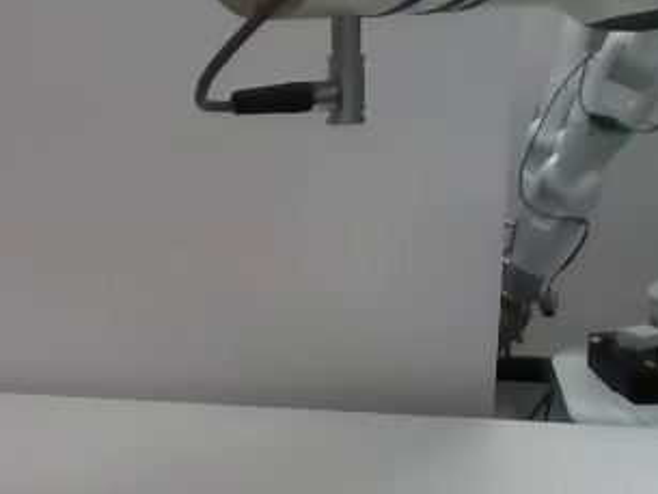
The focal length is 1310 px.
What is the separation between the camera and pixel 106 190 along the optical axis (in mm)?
745

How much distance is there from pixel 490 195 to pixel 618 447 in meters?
0.151

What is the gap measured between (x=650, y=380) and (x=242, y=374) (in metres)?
1.563

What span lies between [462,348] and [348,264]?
8.1cm

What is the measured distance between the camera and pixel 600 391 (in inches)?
89.88

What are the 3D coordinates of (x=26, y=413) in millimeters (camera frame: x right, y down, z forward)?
(-171, 94, 733)

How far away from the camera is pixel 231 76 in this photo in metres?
0.725

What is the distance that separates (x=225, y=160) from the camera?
28.99 inches

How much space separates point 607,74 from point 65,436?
4.419 feet

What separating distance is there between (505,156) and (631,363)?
5.153 feet

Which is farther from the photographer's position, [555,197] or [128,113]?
[555,197]

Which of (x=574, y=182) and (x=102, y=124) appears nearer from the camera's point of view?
(x=102, y=124)

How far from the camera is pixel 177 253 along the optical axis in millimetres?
751

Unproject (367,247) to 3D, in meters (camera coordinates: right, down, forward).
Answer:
(0.022, 0.000, 0.744)

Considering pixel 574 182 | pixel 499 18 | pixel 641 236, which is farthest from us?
pixel 641 236

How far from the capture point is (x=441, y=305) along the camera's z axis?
749 millimetres

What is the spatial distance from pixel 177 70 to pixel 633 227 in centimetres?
208.3

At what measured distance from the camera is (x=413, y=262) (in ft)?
2.442

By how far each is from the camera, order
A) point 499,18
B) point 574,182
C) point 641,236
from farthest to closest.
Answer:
point 641,236 → point 574,182 → point 499,18

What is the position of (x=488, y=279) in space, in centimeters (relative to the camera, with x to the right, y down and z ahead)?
(8.9, 1.8, 74.5)

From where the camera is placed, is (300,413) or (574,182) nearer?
(300,413)

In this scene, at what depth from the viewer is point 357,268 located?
747 mm

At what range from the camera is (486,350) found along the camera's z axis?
75.5 cm
